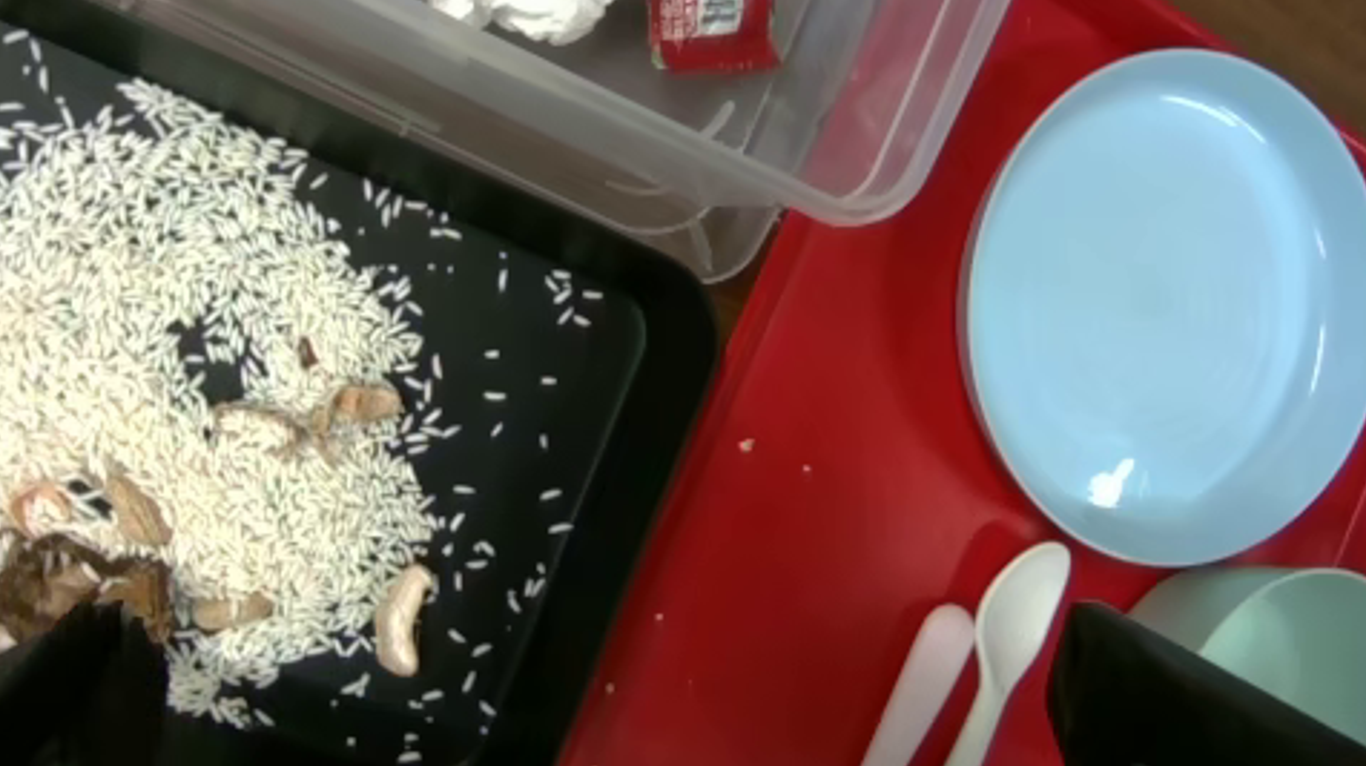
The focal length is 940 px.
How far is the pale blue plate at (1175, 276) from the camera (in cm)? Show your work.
True size ≈ 18.7 cm
Edges: (1176, 53), (1176, 563)
Apparent size = 563 − 53 = 510 px
Distance = focal length × true size / apparent size = 940 × 18.7 / 510 = 34.5 cm
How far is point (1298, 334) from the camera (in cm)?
36.6
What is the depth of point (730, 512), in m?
0.31
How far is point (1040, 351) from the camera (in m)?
0.34
